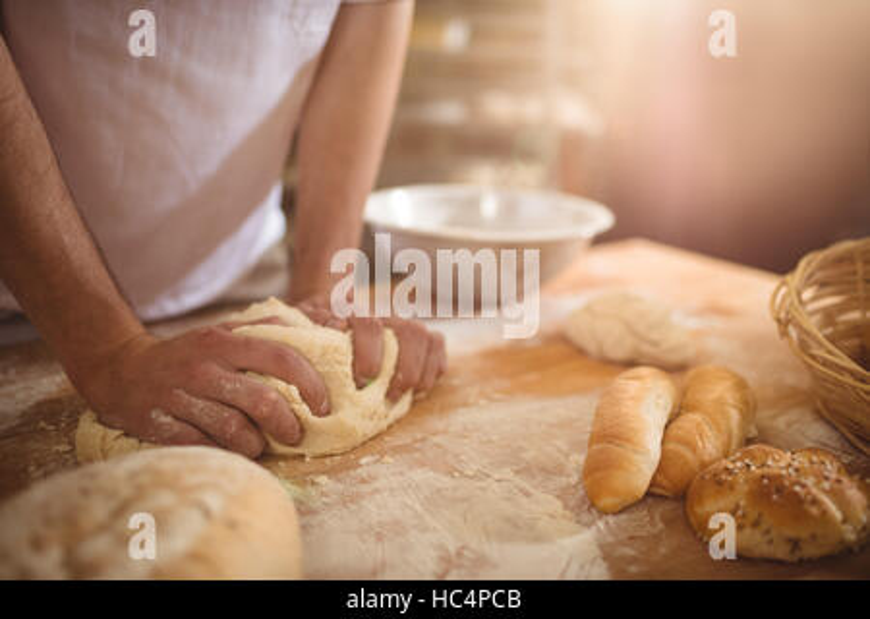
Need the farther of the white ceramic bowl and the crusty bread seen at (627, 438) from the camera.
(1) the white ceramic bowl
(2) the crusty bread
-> 1
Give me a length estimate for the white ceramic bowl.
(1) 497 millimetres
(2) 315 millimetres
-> 2
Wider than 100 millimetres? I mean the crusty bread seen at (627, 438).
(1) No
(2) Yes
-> 1
